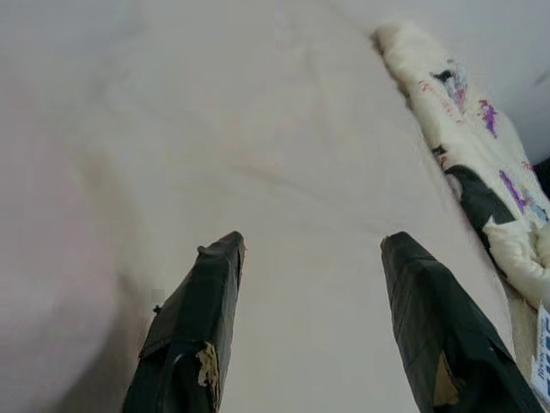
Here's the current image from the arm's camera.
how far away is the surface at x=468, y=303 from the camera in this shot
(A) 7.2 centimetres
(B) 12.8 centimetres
A

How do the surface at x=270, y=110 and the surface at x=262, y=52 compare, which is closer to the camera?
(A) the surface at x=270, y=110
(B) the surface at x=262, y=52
A

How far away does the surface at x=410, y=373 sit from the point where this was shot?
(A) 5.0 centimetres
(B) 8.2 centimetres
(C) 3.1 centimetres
B

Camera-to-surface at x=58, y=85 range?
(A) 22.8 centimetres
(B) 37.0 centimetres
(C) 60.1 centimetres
A

